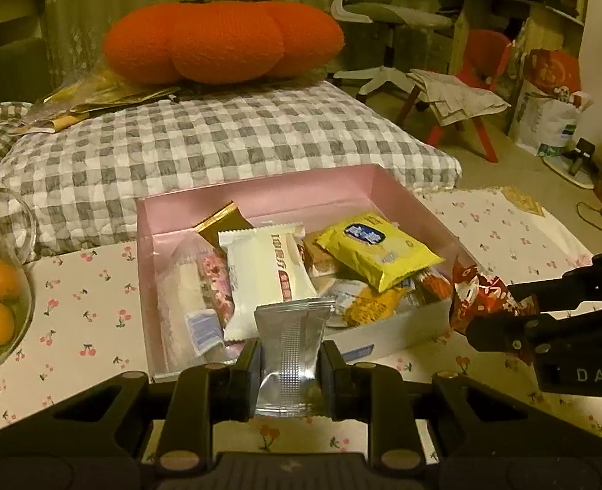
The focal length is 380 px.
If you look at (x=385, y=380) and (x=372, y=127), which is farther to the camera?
(x=372, y=127)

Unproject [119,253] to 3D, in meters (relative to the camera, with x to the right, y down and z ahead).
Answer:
(-0.172, 0.007, 0.328)

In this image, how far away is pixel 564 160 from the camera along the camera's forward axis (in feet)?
4.522

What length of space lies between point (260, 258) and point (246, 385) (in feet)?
0.499

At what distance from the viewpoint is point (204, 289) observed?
0.258 metres

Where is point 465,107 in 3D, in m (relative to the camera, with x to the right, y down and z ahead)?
(0.550, -0.462, 1.112)

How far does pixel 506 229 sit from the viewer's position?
1.293ft

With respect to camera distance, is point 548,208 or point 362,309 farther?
point 548,208

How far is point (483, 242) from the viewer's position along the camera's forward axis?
371mm

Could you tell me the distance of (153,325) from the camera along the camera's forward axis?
22.7 cm

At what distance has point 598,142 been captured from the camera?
1.211m

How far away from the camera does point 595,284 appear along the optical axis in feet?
0.544

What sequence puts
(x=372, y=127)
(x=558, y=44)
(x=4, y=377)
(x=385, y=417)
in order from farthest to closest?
1. (x=558, y=44)
2. (x=372, y=127)
3. (x=4, y=377)
4. (x=385, y=417)

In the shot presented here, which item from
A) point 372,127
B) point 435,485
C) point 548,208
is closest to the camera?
point 435,485

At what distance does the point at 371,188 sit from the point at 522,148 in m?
1.460

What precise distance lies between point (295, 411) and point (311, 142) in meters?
0.317

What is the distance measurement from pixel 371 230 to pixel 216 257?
4.93 inches

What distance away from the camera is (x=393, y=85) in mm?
1833

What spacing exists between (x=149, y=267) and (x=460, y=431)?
27.3 cm

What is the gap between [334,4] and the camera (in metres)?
1.500

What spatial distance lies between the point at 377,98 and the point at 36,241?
1755 millimetres

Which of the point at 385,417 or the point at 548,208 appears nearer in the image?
the point at 385,417

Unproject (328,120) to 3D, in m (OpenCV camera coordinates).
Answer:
(0.033, -0.145, 0.422)
